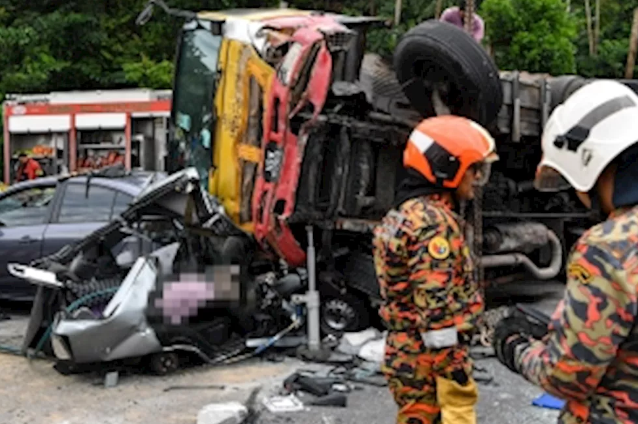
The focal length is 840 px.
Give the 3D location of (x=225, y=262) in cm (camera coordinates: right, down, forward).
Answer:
(-71, 39, 642)

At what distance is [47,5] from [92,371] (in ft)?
82.4

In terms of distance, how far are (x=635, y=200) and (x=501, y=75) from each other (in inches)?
198

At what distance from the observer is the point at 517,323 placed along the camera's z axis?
2.35 metres

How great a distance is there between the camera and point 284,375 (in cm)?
612

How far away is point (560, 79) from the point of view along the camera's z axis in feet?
23.4

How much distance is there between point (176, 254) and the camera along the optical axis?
6.26m

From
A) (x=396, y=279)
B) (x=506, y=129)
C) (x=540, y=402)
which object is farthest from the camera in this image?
(x=506, y=129)

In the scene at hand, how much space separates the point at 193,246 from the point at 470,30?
8.48 ft

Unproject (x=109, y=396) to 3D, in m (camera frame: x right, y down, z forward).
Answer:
(-1.44, 1.27, 5.77)

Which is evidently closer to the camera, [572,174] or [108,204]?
[572,174]

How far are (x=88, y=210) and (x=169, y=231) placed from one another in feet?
6.40

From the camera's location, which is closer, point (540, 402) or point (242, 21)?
point (540, 402)

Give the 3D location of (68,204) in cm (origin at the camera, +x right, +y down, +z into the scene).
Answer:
(-245, -7, 817)

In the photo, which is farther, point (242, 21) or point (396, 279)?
point (242, 21)

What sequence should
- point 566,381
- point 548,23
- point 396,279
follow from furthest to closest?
point 548,23 > point 396,279 > point 566,381

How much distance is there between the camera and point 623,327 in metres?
1.81

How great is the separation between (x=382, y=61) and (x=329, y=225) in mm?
1557

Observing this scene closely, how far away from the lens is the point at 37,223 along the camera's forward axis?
8.25 m

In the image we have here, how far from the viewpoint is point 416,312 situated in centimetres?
305

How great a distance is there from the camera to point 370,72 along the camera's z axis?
6.93 m

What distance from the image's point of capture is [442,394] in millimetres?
2921

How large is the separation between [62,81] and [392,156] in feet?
71.7
